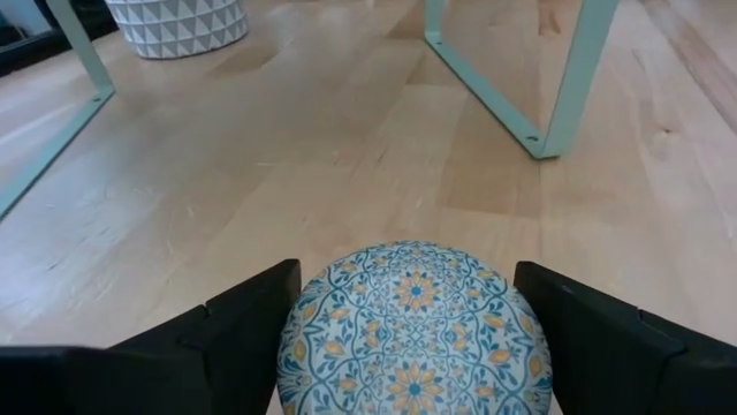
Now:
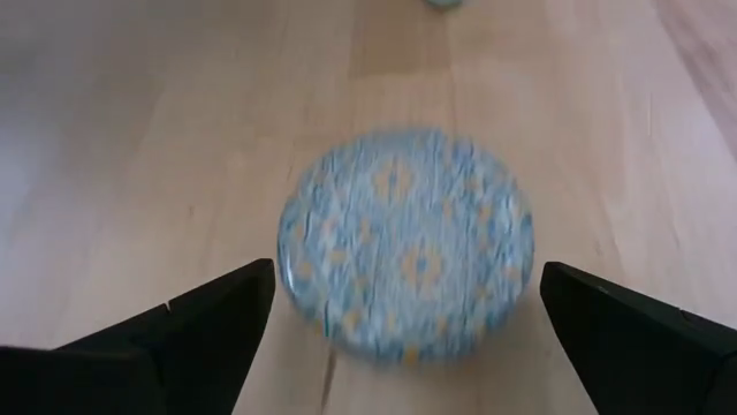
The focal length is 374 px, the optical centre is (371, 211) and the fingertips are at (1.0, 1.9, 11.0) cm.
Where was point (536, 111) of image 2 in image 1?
[636, 282]
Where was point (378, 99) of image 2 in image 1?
[461, 231]
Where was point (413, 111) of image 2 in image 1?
[497, 248]
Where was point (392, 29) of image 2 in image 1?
[486, 168]
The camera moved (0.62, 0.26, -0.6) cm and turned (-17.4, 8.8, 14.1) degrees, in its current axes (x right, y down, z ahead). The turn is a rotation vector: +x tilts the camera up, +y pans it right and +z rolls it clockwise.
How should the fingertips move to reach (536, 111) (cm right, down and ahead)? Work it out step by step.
Same point in image 1: (636, 282)
Lens distortion: small, but the point shifts too little to triangulate reliably
Estimated depth ≈ 15.1 cm
Right of the camera = (x - centre x) · depth / focal length = (536 - 371) · 15.1 / 374 = 6.7 cm
Down from the camera = (y - centre y) · depth / focal length = (111 - 211) · 15.1 / 374 = -4.0 cm
From the fingertips = (right, down, depth) - fingertips = (6.7, -4.0, 15.1) - (1.0, 1.9, 11.0) = (5.7, -5.9, 4.1) cm
Between the fingers? no
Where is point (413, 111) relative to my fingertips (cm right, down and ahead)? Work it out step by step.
Same point in image 1: (497, 248)
Lens distortion: small
Corrected for the turn = (497, 248) rotated by (17.4, -8.8, -14.1) degrees = (430, 110)
Shift in x = 430 - 413 = 17 px
Pixels from centre = 430 - 371 = 59 px
Depth = (focal length · move right - pixels from centre · move ahead) / shift = (374 · 0.62 - 59 · (-0.6)) / 17 = (231.88 - (-35.4)) / 17 = 267.28 / 17 = 15.7 cm
Right of the camera = (x - centre x) · depth / focal length = (413 - 371) · 15.7 / 374 = 1.8 cm
Down from the camera = (y - centre y) · depth / focal length = (111 - 211) · 15.7 / 374 = -4.2 cm
From the fingertips = (right, down, depth) - fingertips = (1.8, -4.2, 15.7) - (1.0, 1.9, 11.0) = (0.8, -6.1, 4.7) cm
Between the fingers? no
